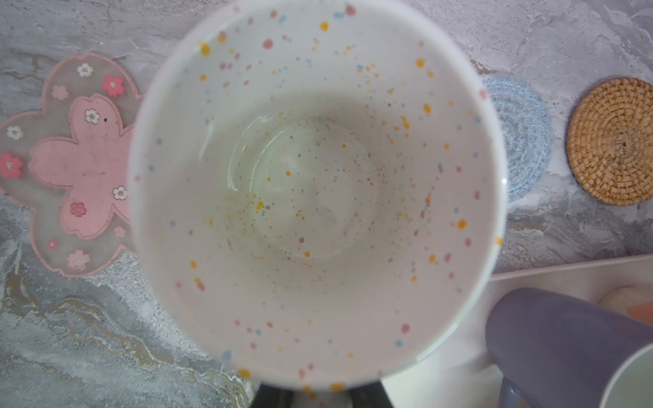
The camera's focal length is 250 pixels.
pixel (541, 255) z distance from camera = 228 mm
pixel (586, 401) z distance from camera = 142 mm
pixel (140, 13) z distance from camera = 182 mm
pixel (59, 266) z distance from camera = 183 mm
